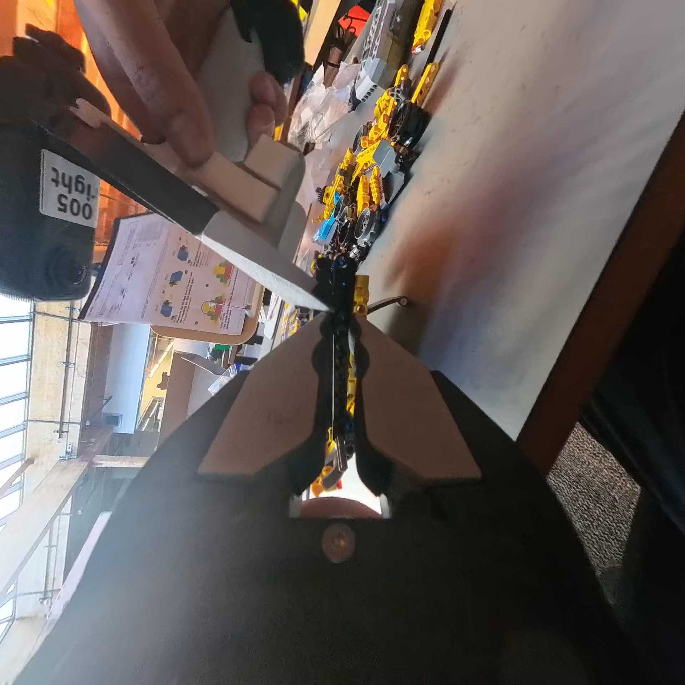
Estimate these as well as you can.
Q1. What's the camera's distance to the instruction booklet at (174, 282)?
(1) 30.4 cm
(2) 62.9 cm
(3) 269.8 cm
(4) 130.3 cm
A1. (2)

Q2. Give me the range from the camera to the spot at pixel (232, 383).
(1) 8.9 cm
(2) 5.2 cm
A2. (1)

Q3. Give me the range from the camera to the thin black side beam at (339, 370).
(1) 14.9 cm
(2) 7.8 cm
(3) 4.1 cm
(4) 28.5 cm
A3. (1)

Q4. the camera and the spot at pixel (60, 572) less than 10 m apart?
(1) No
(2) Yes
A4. (2)

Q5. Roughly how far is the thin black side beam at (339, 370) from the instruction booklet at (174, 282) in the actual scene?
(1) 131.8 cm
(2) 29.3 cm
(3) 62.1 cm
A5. (3)

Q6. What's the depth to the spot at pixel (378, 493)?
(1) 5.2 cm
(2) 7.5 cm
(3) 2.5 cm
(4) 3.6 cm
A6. (2)

